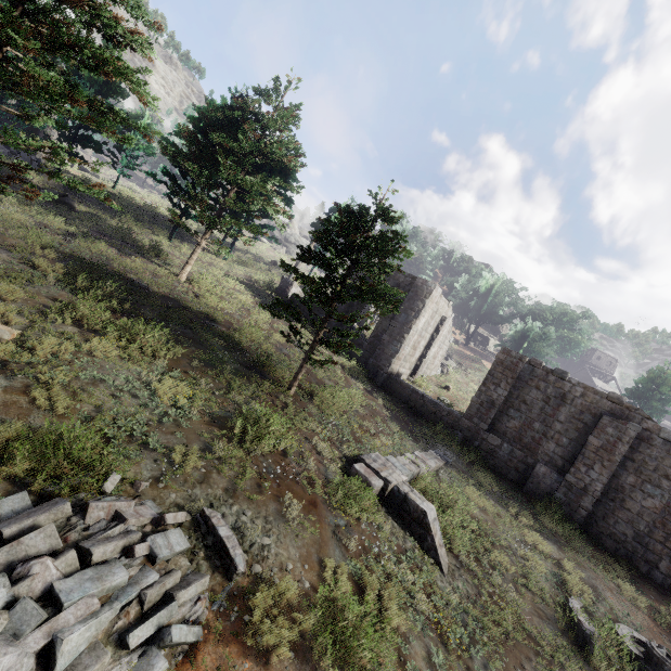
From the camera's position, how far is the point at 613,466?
14798 mm

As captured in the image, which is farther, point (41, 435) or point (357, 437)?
point (357, 437)

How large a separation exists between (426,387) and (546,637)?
16649 millimetres

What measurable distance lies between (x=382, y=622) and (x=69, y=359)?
8481 millimetres

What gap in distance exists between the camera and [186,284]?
1800 centimetres

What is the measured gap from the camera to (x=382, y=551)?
810 centimetres

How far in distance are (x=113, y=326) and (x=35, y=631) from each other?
7.39 m

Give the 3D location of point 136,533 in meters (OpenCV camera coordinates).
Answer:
(-2.92, 2.90, 5.13)

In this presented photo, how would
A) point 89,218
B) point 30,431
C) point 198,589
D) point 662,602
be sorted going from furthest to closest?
1. point 89,218
2. point 662,602
3. point 30,431
4. point 198,589

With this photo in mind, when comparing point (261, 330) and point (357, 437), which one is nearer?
point (357, 437)

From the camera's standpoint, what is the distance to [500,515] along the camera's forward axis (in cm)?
1338

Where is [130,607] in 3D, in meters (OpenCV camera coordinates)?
(-2.58, 3.43, 4.42)

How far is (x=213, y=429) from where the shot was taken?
28.4ft

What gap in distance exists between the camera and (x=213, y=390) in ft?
34.0

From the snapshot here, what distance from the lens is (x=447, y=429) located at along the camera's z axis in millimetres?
18495

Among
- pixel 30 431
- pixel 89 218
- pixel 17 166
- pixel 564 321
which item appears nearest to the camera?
pixel 30 431

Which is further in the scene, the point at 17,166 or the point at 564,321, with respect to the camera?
the point at 564,321

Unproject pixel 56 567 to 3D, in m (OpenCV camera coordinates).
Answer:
(-3.39, 2.82, 4.28)

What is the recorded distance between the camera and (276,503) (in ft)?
24.5

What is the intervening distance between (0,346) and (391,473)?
10.1 meters

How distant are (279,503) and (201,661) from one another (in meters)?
3.08

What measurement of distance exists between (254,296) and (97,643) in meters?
19.8

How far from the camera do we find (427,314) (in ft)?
69.7
